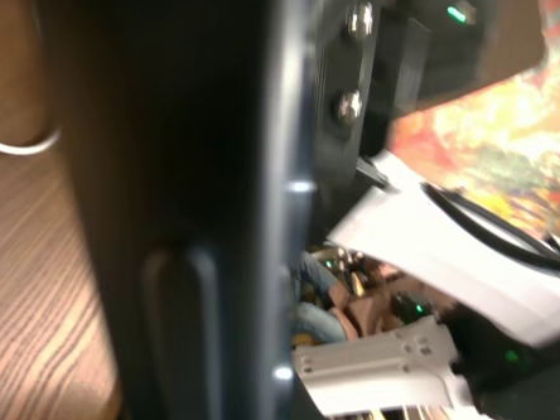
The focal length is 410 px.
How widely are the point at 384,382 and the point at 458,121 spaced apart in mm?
2315

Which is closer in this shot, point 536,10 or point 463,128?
point 536,10

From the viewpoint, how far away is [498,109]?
2.366 m

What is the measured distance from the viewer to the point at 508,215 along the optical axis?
267.1 centimetres

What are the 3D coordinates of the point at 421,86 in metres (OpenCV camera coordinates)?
(0.067, -0.059, 0.203)

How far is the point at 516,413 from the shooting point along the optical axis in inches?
12.80

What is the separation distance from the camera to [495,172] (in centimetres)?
253.9

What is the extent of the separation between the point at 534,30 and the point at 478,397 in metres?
0.658

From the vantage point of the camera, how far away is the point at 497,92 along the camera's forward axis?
91.40 inches

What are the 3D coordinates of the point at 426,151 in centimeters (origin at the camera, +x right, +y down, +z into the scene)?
(84.2, -33.8, 247.0)

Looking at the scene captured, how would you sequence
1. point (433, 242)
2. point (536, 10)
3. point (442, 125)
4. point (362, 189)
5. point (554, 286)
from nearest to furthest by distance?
point (362, 189), point (433, 242), point (554, 286), point (536, 10), point (442, 125)

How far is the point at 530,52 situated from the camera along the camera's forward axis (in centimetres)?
74.6

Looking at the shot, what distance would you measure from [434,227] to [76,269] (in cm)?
38.4

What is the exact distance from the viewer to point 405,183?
250mm

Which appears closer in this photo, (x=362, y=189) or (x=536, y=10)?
(x=362, y=189)

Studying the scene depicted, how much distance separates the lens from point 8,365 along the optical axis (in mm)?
340

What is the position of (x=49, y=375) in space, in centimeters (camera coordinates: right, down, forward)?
(-22.5, 16.2, 37.7)

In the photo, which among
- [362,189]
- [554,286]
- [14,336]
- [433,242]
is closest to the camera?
[362,189]

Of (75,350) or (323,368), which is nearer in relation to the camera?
(323,368)

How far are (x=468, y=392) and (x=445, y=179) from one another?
94.26 inches

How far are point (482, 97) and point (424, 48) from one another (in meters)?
2.445

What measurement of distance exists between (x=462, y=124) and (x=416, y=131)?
24.5 centimetres

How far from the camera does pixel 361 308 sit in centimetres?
174.4
